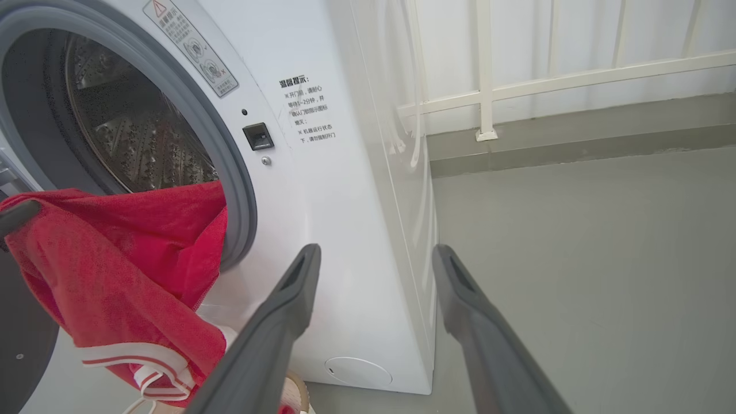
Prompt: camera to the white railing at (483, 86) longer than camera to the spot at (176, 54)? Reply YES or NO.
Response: YES

